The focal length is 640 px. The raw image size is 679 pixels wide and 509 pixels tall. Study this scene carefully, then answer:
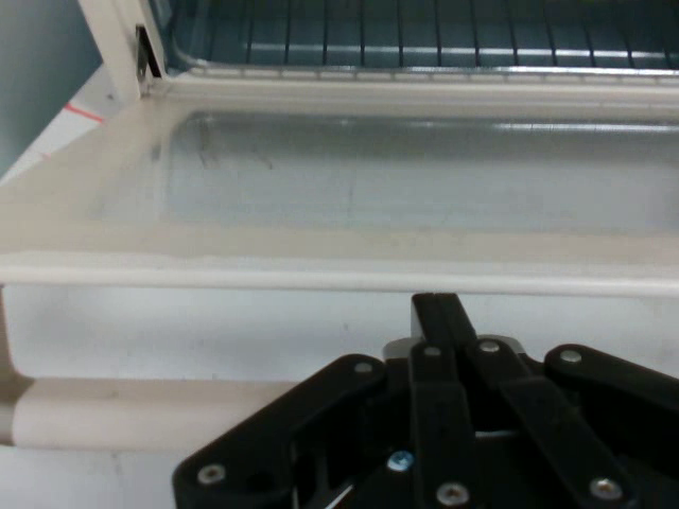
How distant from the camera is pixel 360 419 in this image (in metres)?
0.135

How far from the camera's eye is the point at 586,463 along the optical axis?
99 mm

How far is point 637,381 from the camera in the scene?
0.135 meters

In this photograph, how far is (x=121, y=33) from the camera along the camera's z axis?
13.88 inches

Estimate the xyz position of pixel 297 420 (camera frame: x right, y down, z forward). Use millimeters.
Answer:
(-8, 32, 122)

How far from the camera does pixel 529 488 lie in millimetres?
105

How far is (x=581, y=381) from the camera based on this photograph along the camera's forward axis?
0.138 metres

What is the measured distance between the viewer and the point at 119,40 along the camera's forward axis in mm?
356

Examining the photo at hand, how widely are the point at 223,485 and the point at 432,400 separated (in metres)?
0.040

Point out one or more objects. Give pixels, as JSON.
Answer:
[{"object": "handle", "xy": [211, 407]}, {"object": "door", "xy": [351, 191]}]

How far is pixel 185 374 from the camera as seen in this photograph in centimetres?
33.1

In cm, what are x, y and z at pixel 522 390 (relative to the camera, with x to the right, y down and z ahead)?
(3.4, 2.6, 12.1)

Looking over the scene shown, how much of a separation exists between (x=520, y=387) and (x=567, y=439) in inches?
0.67
